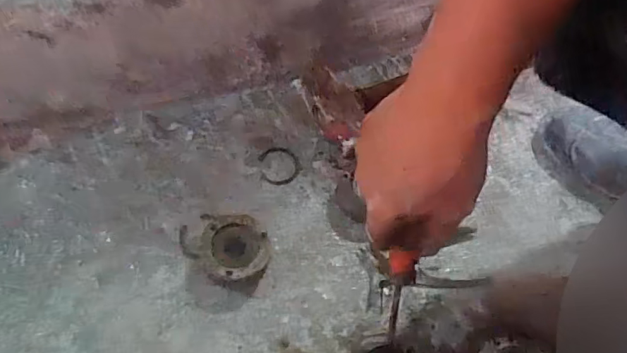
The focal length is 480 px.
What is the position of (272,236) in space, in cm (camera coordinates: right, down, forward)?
(-4.3, 6.3, 50.8)

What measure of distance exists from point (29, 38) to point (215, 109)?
7.96 inches

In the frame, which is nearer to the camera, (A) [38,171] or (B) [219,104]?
(A) [38,171]

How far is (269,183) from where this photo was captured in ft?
1.764

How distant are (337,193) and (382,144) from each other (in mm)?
237

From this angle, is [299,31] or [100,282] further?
[299,31]

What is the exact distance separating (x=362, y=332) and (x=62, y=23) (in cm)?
42.6

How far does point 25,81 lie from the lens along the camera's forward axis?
512 millimetres

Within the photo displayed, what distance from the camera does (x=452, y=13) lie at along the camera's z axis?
10.47 inches

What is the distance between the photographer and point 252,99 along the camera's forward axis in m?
0.593

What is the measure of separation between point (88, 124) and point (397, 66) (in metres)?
0.388

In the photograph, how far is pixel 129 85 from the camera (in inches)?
21.58

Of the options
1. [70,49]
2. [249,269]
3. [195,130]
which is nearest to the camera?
[249,269]

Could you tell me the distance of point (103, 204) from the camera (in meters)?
0.507

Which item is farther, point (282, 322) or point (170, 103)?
point (170, 103)

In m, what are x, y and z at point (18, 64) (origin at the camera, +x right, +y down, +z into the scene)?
(-0.306, -0.116, 0.501)

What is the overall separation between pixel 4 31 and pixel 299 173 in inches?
12.95

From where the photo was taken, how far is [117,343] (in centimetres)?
44.1

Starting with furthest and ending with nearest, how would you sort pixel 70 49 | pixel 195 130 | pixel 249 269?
pixel 195 130
pixel 70 49
pixel 249 269

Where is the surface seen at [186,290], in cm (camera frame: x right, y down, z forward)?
(-12.4, 11.1, 47.1)

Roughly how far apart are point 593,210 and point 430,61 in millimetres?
380

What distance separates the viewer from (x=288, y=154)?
0.559 m

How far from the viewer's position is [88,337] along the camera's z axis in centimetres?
44.3
